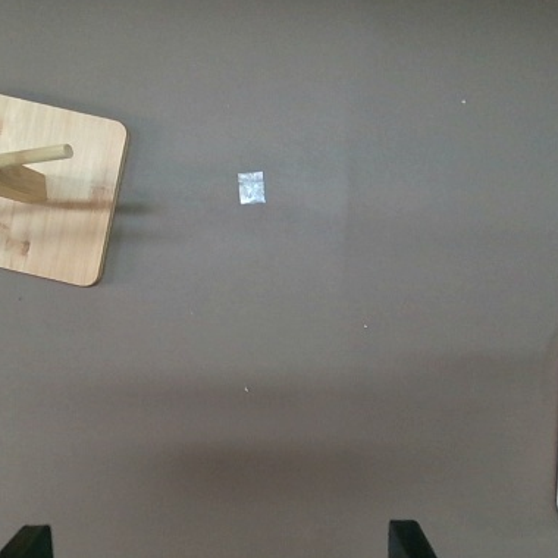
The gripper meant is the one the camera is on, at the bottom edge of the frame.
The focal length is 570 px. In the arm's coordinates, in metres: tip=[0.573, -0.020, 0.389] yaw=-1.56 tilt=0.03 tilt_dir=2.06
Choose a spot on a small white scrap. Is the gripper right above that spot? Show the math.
Small white scrap: at (250, 181)
Going straight down, the gripper lands at: (261, 343)
Gap right in the picture ≈ -0.007 m
Gap up in the picture ≈ 0.156 m
Picture right, in the arm's axes = (cos(yaw), sin(yaw)) = (cos(-1.56), sin(-1.56)) = (0.011, -1.000)
Picture up, in the arm's axes = (-sin(yaw), cos(yaw)) = (1.000, 0.011)
Move = gap right * picture right + gap up * picture up = -0.007 * (0.011, -1.000) + 0.156 * (1.000, 0.011) = (0.156, 0.009) m
New position = tip + move = (0.573, -0.020) + (0.156, 0.009) = (0.729, -0.011) m
Length of the move = sqrt(0.156^2 + 0.009^2) = 0.156 m
Lined up (within 0.02 m)? 0.156 >= 0.02, so no
